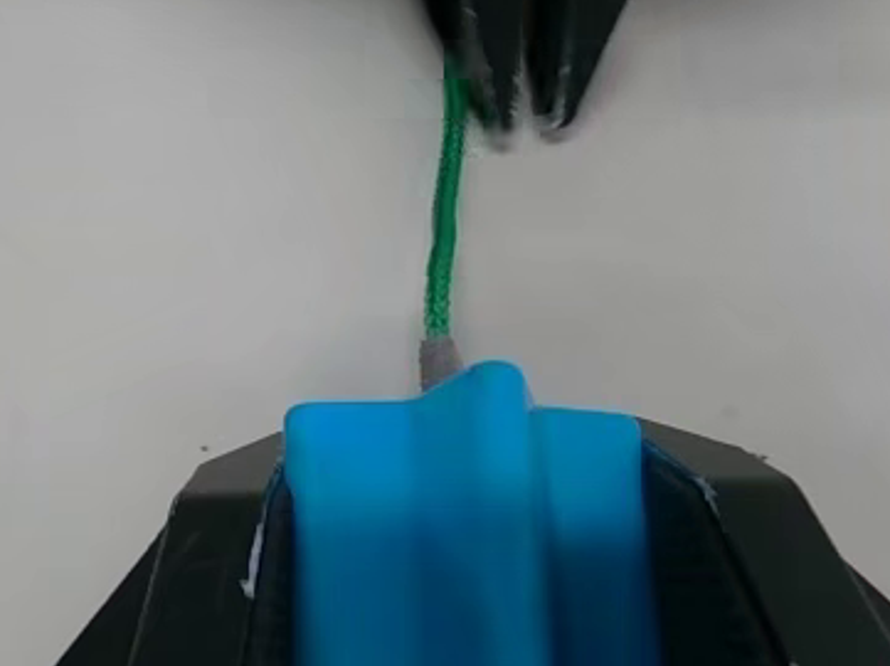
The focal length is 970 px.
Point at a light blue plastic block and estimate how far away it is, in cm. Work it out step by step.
Position in the image: (472, 561)
Edges: (297, 563), (645, 549)
Apparent span = sqrt((645 - 297)**2 + (563 - 549)**2) = 348 px
Physical span ~ 2.9 cm
Depth = focal length * physical span / apparent span = 970 * 2.9 / 348 = 8.1 cm
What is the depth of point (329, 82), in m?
0.119
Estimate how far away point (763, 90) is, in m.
0.122
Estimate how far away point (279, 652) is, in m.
0.074
